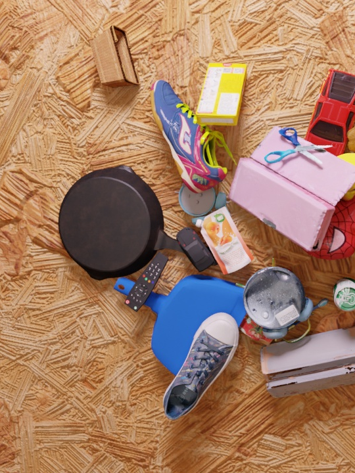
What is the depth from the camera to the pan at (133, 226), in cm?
122.4
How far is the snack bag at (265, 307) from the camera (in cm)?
119.7
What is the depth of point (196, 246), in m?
1.165
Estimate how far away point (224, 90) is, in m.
1.121
